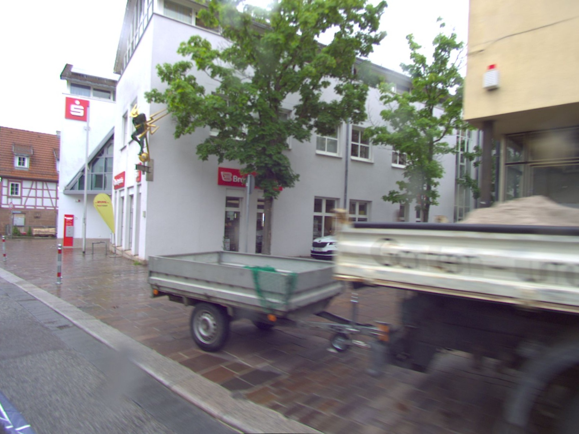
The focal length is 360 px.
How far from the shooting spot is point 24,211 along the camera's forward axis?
111 feet

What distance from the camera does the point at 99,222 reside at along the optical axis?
21.5 m

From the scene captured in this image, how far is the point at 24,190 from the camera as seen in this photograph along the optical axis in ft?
112

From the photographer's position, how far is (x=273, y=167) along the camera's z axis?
11.3 meters

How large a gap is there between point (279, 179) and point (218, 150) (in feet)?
7.91

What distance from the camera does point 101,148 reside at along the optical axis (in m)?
19.6

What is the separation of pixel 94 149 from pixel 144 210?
38.6ft

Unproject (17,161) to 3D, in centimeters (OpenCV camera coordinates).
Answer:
(-2612, -521, 3400)

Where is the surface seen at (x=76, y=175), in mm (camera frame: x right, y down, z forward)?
(-12084, -2302, 20168)

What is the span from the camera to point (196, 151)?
13.0 metres

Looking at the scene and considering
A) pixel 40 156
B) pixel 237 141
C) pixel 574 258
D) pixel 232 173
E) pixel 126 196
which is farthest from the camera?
pixel 40 156

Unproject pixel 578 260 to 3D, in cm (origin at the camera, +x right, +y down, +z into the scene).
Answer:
(133, 19, 170)

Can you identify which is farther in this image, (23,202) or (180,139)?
(23,202)

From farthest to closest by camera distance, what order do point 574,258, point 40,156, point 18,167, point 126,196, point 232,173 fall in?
point 40,156, point 18,167, point 126,196, point 232,173, point 574,258

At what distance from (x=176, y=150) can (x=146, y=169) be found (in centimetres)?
119

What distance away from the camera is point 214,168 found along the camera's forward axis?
13.4m

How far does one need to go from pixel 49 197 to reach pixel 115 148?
2257cm

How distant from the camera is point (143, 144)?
11.7 metres

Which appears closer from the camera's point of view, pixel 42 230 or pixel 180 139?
pixel 180 139

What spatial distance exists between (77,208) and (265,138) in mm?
15608

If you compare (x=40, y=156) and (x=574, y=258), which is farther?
(x=40, y=156)

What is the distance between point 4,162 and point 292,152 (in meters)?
32.8

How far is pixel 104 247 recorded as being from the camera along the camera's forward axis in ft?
67.0
